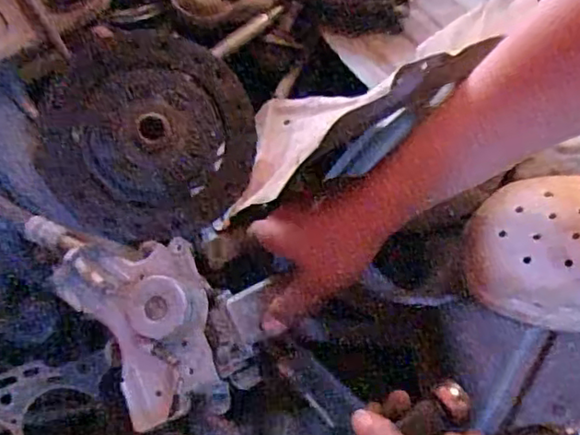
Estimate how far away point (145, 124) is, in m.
0.539
